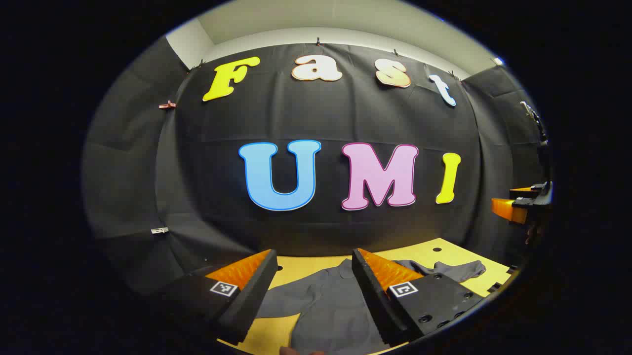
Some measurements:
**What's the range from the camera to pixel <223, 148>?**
About 23.1 in

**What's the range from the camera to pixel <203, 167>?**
About 23.3 in

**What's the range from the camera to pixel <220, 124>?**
About 22.7 in

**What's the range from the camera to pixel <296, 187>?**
About 24.5 in

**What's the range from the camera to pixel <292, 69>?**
About 22.8 in

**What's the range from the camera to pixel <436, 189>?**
About 25.1 in

